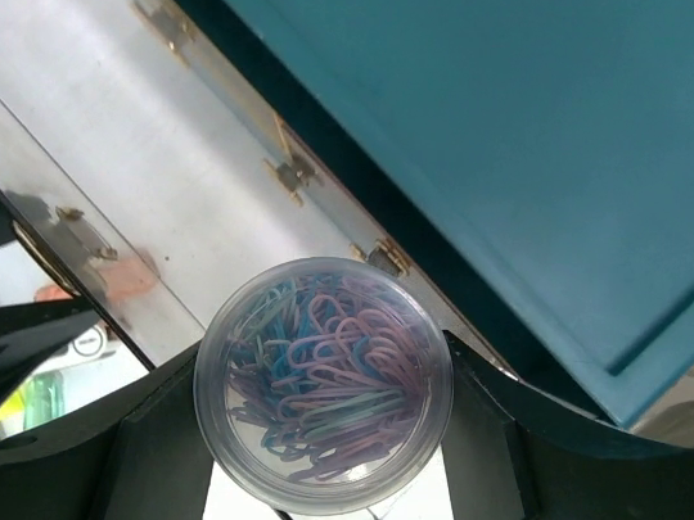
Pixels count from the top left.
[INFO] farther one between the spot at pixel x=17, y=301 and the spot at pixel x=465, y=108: the spot at pixel x=17, y=301
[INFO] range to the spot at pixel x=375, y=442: 4.6 inches
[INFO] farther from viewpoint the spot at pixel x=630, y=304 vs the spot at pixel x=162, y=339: the spot at pixel x=162, y=339
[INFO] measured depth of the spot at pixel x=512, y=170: 5.9 inches
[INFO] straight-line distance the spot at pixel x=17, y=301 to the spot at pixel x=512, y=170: 14.6 inches
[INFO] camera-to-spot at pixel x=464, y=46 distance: 6.0 inches
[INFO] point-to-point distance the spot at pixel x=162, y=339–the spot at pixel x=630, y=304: 12.5 inches
